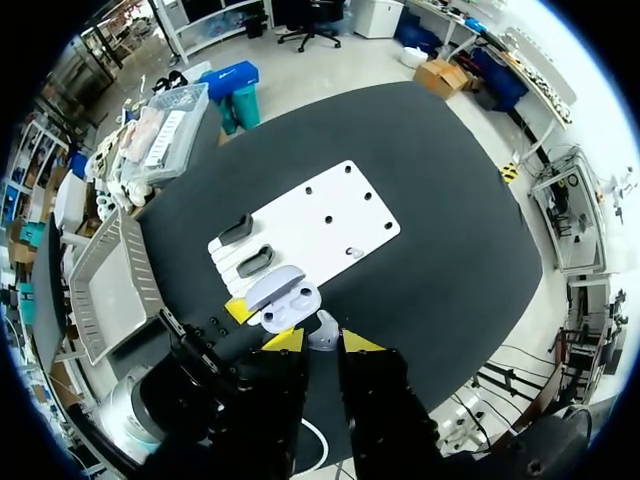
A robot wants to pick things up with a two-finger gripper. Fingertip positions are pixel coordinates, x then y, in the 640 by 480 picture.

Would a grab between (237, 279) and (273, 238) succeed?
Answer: Yes

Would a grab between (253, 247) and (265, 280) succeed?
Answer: No

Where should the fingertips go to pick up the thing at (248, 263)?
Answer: [[237, 278], [281, 248]]

